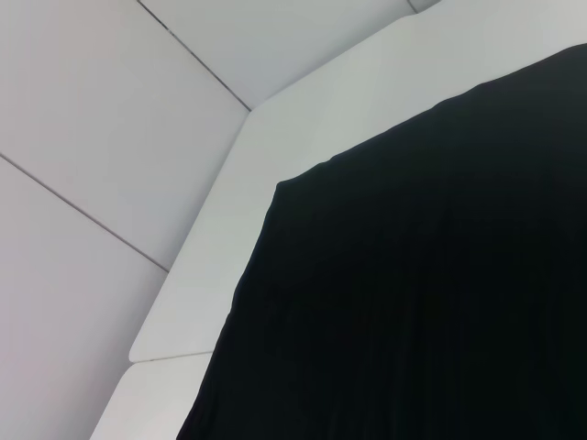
Is it the case that the spot at pixel <441, 349> is closer to the camera than the spot at pixel <435, 194>? Answer: Yes
Distance from the spot at pixel <260, 164> to the spot at pixel <441, 349>? No need to be exact. Answer: 0.57 m
Is it the spot at pixel <260, 164> or the spot at pixel <238, 247> that's closer to the camera? Answer: The spot at pixel <238, 247>
Is the spot at pixel <573, 52> nearer than 0.4 m to the camera or not? Answer: No
So how far away from us is the spot at pixel <301, 38> in this picture? No need to be exact. Answer: 0.99 m
Between the spot at pixel <573, 52> and the spot at pixel <301, 38>, how far is it? No need to be exact. Answer: 0.54 m
distance camera the spot at pixel <273, 363>
No need to be exact. Answer: 0.58 m
